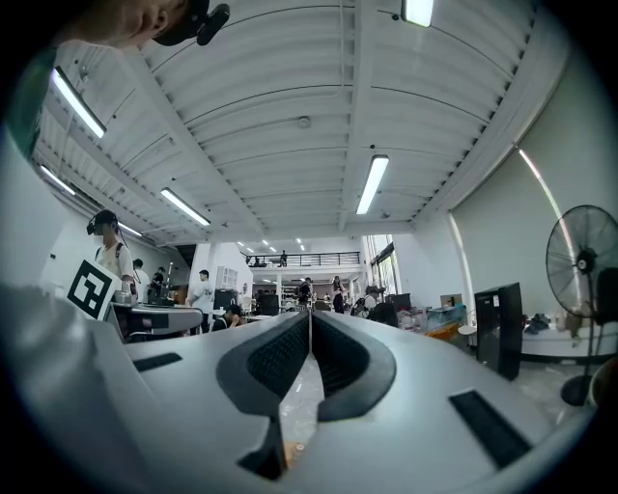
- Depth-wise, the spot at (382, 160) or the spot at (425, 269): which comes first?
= spot at (382, 160)
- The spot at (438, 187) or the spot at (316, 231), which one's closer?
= spot at (438, 187)
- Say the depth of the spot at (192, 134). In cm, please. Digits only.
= 123
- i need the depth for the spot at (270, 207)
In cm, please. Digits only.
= 286
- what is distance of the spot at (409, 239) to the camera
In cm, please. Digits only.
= 349
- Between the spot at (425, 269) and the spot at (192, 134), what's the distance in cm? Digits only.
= 487
